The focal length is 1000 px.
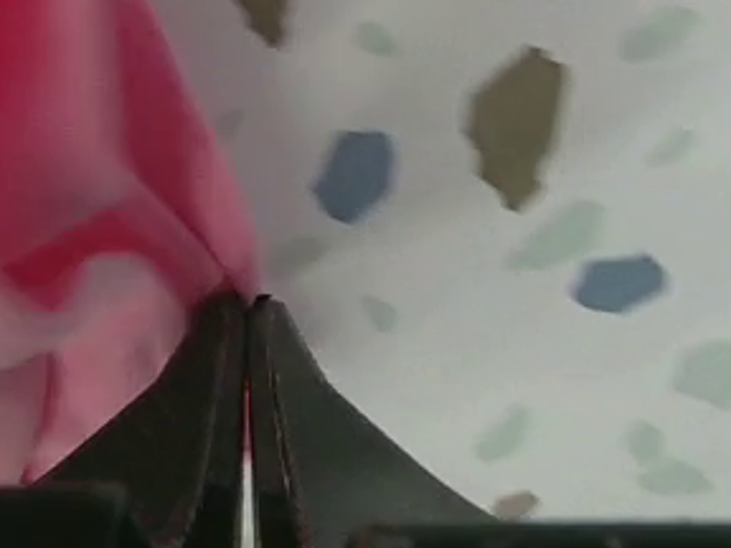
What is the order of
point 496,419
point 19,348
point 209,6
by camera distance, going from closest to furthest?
point 209,6 → point 19,348 → point 496,419

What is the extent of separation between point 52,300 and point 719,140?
0.108 metres

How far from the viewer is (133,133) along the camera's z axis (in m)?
0.147

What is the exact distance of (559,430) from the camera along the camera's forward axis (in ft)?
0.622

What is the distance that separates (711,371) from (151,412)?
0.123 m

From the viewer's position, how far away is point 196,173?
0.149m

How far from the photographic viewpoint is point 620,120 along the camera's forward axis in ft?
0.512

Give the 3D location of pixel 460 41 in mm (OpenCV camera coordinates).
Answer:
(14, -34, 144)

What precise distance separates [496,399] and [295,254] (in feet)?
0.160

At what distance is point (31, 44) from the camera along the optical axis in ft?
0.451

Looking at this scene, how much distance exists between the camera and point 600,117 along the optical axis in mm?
155

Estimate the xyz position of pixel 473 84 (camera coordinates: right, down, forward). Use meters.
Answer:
(0.016, -0.028, 0.148)

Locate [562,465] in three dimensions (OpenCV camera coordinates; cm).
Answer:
(3.6, 3.6, 19.5)

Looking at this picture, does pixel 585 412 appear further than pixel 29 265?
Yes

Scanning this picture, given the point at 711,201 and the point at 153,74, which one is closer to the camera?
the point at 153,74

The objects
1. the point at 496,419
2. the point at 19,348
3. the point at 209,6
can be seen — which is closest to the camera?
the point at 209,6

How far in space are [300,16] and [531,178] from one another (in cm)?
4.6

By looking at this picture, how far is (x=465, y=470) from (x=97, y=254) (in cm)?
8.1

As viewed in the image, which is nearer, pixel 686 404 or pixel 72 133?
pixel 72 133

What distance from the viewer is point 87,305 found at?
0.158 metres

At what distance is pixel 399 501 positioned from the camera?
0.035 meters

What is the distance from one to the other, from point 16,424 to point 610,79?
114 millimetres

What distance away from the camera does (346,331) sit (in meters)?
0.169
